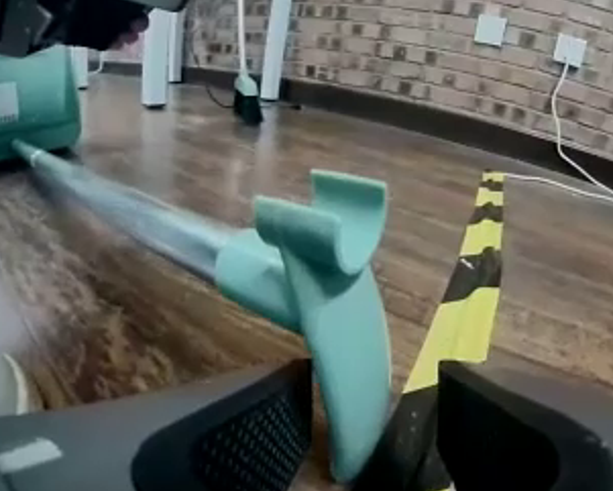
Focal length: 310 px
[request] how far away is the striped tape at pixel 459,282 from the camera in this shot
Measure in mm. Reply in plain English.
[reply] Seen from the camera, the striped tape at pixel 459,282 lies at a depth of 239mm.
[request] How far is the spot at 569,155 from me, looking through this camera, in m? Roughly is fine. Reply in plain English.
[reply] Looking through the camera, the spot at 569,155 is about 0.69m away.
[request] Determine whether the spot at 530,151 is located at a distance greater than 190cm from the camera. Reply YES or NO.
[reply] NO
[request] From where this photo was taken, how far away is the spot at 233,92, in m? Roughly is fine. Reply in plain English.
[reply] In this image, the depth of the spot at 233,92 is roughly 1.22m.
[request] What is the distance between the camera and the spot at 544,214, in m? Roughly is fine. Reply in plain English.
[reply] Relative to the camera, the spot at 544,214 sits at a depth of 0.39m.
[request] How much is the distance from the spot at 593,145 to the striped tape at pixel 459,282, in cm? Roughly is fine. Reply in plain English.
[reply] The estimated distance from the striped tape at pixel 459,282 to the spot at 593,145 is 88cm.
